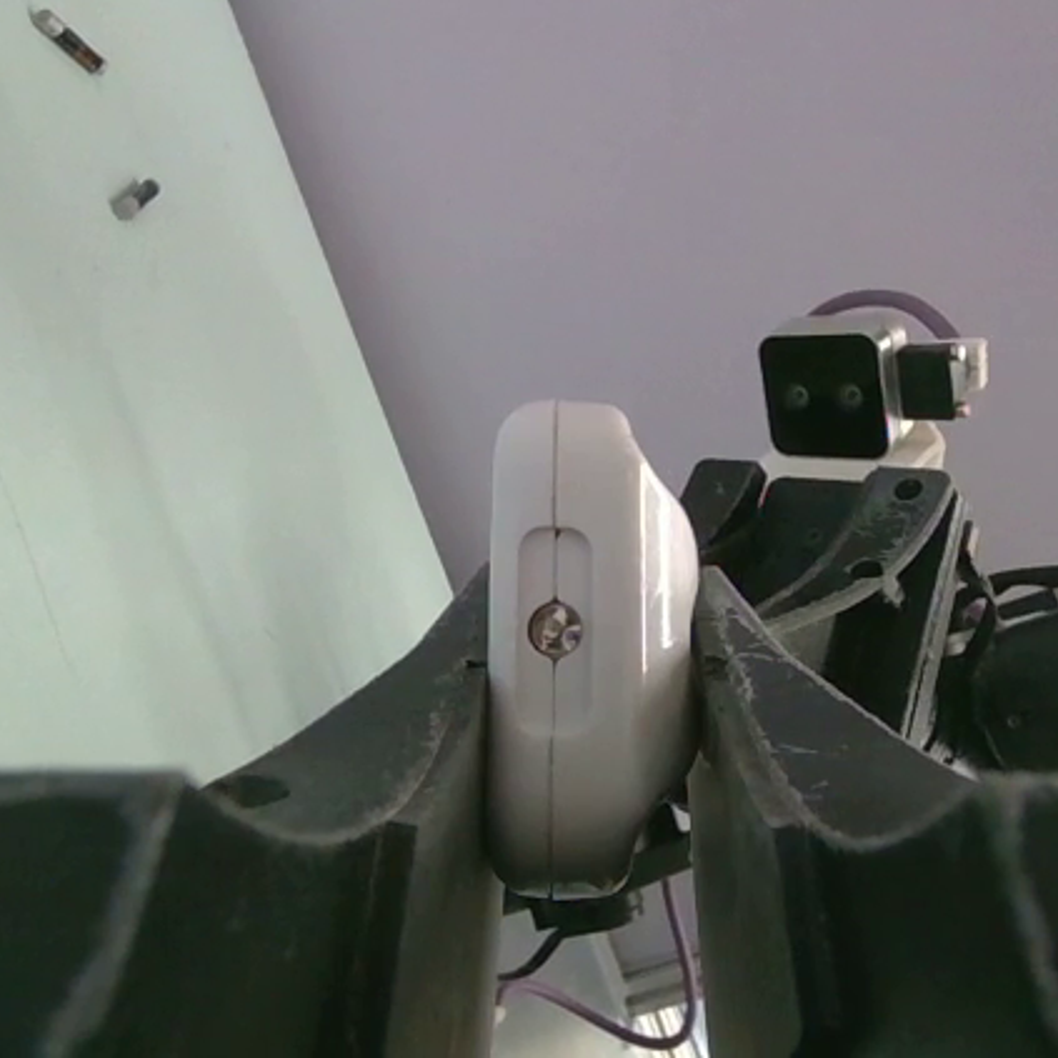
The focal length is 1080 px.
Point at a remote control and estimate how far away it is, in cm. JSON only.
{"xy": [591, 534], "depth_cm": 10.9}
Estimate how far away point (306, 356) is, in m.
0.71
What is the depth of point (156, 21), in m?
0.66
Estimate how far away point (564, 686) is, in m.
0.11
